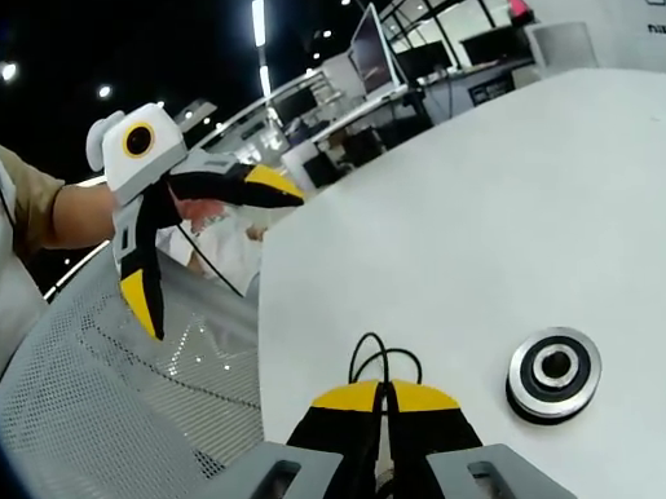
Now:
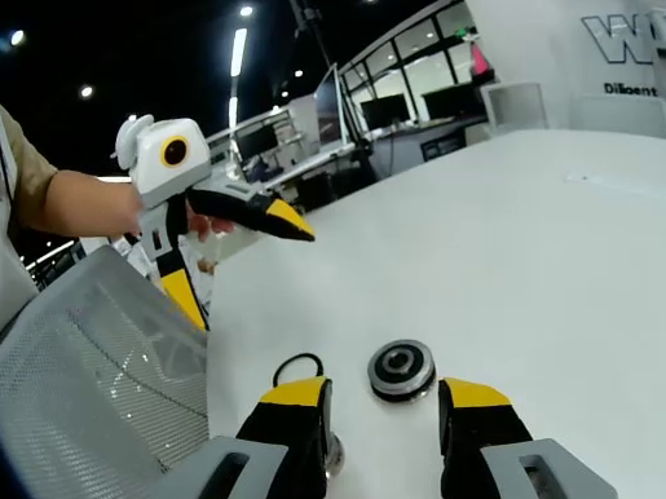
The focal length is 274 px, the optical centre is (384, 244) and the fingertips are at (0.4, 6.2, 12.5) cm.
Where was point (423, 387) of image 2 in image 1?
[584, 406]
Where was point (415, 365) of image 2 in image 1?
[580, 373]
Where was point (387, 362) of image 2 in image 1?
[539, 366]
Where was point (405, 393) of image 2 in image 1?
[561, 415]
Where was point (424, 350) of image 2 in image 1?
[590, 349]
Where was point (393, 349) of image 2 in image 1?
[548, 345]
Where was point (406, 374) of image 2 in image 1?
[567, 387]
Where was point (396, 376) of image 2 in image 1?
[552, 390]
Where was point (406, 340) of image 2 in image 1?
[561, 329]
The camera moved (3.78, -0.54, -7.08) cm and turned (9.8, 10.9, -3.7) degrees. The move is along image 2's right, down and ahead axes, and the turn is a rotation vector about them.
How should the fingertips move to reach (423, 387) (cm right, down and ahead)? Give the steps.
In image 1: (584, 406)
Lens distortion: too large to triangulate
Depth ≈ 14.4 cm
Right of the camera ≈ 2.3 cm
Down from the camera ≈ 8.4 cm
From the fingertips = (right, down, depth) − fingertips = (2.3, 8.4, 14.4) − (0.4, 6.2, 12.5) = (1.9, 2.2, 1.9) cm
Between the fingers? no
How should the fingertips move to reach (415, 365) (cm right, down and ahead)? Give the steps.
In image 1: (580, 373)
Lens distortion: too large to triangulate
Depth ≈ 15.2 cm
Right of the camera ≈ 1.8 cm
Down from the camera ≈ 7.3 cm
From the fingertips = (right, down, depth) − fingertips = (1.8, 7.3, 15.2) − (0.4, 6.2, 12.5) = (1.4, 1.1, 2.7) cm
Between the fingers? no
